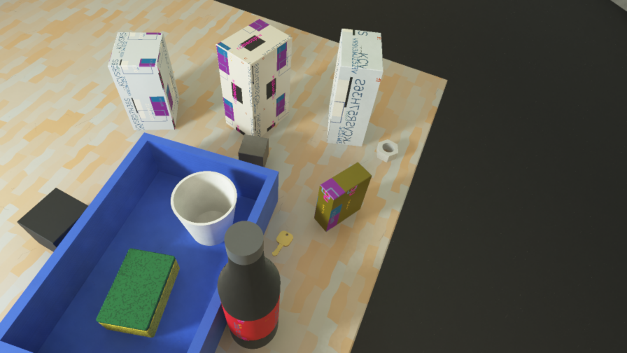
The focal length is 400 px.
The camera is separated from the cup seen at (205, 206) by 22 inches.
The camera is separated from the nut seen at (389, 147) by 26 inches.
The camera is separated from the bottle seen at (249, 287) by 14 inches.
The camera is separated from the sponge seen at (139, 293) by 18 inches.
